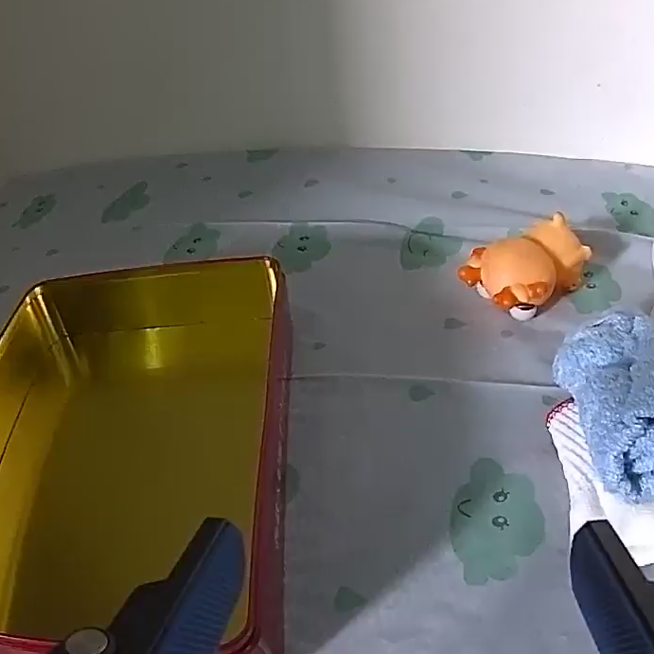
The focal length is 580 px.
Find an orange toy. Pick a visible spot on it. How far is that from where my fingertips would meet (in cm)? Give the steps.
Where the fingertips would meet: pixel (402, 519), depth ≈ 13.1 cm
Orange toy: pixel (518, 272), depth ≈ 34.2 cm
Forward = object depth − fingertip depth = 34.2 − 13.1 = 21.1 cm
Right of the fingertips ≈ 6.9 cm
Down from the fingertips ≈ -9.2 cm
Distance = √(forward² + right² + down²) = √(21.1² + 6.9² + (-9.2)²) = 24.0 cm
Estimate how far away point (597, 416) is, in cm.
23.1
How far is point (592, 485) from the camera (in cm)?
24.5
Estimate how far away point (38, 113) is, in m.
0.538
